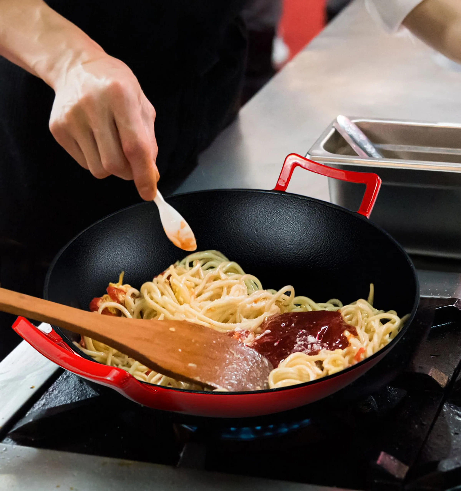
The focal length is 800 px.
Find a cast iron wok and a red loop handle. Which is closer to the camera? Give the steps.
Cast iron wok: pixel (261, 251), depth: about 87.4 cm
Red loop handle: pixel (80, 363), depth: about 61.1 cm
Depths: 61.1 < 87.4
Closer to the camera: red loop handle
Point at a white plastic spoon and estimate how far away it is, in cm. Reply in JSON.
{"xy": [175, 225], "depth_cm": 79.7}
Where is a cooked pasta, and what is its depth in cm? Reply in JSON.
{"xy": [236, 316], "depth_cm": 82.2}
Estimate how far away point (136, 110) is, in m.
0.731
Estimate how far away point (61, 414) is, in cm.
68.9
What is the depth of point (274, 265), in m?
0.868
